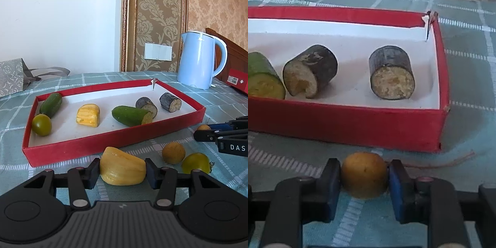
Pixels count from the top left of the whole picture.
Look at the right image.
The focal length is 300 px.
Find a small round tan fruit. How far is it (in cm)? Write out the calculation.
Location: (365, 174)
Opposite edges: (364, 151), (364, 199)
Apparent size = 199 − 151 = 48 px
Actual size ≈ 2.2 cm
Distance = focal length × actual size / apparent size = 300 × 2.2 / 48 = 13.8 cm
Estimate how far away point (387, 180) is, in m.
0.132
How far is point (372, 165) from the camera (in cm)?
13.1
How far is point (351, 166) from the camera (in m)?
0.132
